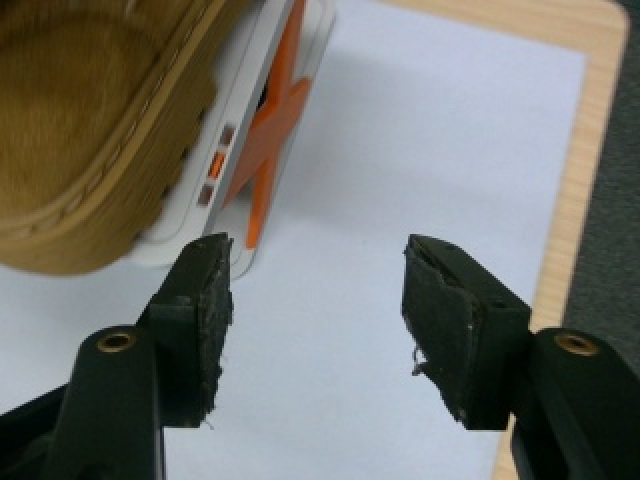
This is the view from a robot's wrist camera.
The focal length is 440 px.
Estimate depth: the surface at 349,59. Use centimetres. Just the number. 36.8
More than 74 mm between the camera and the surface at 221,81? Yes.
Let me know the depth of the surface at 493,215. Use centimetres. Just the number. 35.7
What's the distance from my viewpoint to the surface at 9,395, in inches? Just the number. 12.7
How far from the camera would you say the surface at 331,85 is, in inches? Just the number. 14.3
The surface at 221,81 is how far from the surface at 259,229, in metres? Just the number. 0.150
